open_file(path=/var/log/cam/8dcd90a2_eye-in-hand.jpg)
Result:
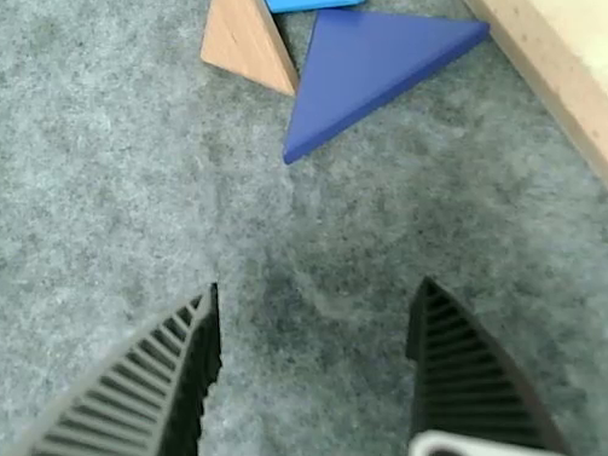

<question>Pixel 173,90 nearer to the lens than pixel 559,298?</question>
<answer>No.</answer>
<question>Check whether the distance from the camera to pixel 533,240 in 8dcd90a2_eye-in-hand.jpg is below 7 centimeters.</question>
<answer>No.</answer>
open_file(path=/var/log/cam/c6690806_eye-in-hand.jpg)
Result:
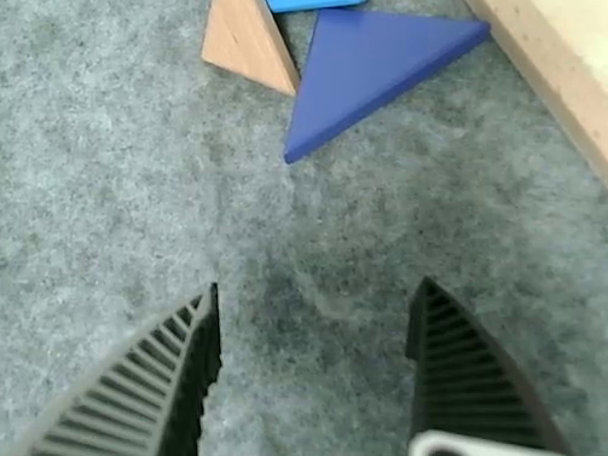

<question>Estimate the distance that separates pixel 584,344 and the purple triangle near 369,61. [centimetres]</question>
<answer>Approx. 8.1 centimeters.</answer>
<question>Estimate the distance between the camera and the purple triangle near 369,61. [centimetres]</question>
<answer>Approx. 14.0 centimeters.</answer>
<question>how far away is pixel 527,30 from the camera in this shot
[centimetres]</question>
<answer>Approx. 13.1 centimeters.</answer>
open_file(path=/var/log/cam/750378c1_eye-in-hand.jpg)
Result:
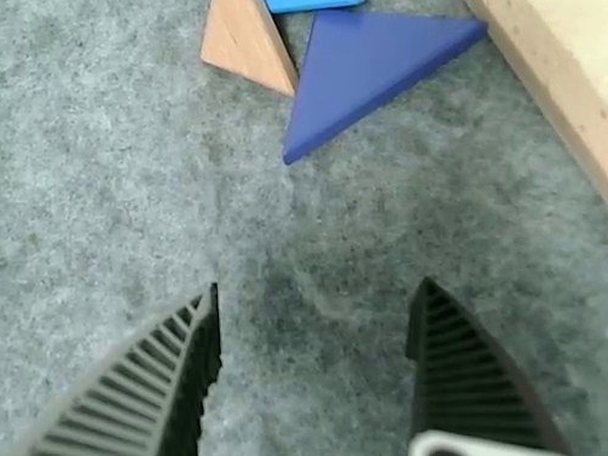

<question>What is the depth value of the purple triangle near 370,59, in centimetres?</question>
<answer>Approx. 14.0 centimeters.</answer>
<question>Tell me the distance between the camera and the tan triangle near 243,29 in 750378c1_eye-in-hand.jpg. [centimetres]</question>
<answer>Approx. 14.3 centimeters.</answer>
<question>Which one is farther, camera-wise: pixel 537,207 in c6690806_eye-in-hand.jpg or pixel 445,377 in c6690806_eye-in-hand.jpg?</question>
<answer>Pixel 537,207 in c6690806_eye-in-hand.jpg.</answer>
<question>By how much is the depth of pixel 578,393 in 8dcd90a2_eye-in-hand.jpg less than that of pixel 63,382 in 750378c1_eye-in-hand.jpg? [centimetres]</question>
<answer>2.1 centimeters.</answer>
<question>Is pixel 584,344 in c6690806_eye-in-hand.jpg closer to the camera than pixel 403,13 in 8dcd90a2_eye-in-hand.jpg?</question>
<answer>Yes.</answer>
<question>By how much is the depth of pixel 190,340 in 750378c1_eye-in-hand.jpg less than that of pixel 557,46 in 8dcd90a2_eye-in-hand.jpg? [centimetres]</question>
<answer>2.7 centimeters.</answer>
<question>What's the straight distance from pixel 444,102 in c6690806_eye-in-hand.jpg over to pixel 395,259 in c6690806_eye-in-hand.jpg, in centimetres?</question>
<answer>Approx. 4.1 centimeters.</answer>
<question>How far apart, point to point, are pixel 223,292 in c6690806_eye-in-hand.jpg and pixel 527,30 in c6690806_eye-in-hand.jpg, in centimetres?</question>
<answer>Approx. 9.6 centimeters.</answer>
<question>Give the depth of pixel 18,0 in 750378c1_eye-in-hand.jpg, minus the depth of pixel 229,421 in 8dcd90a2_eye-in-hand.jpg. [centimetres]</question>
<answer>3.8 centimeters.</answer>
